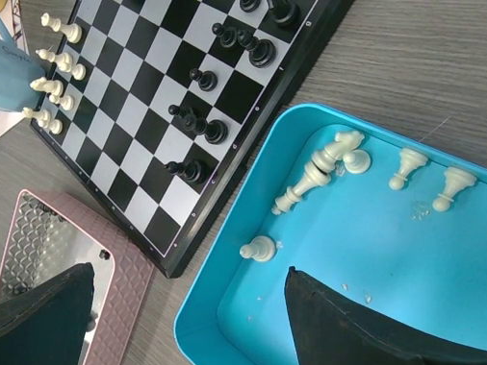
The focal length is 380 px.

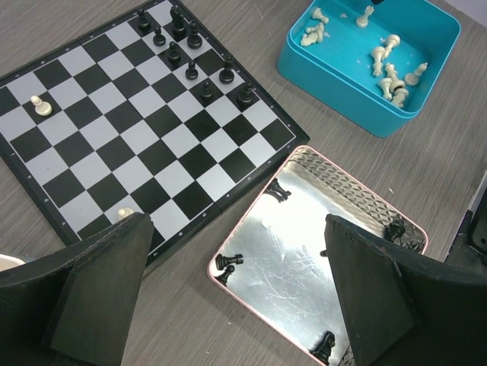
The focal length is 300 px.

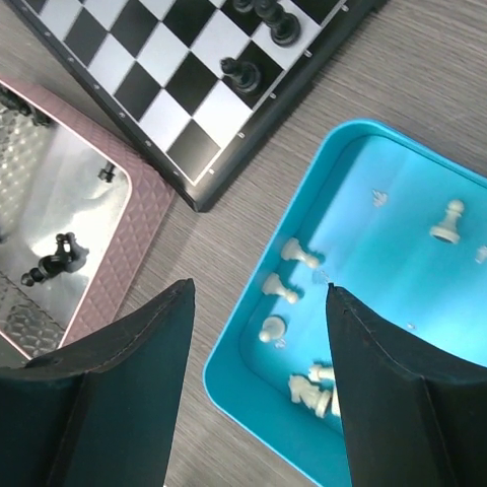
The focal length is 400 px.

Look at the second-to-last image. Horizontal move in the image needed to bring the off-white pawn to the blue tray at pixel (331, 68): right.
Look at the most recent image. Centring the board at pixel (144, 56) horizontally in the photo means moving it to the right.
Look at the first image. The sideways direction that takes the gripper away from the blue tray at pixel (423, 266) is left.
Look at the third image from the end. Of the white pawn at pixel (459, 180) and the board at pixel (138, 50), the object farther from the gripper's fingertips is the board.
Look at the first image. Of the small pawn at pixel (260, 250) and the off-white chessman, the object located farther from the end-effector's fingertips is the off-white chessman.
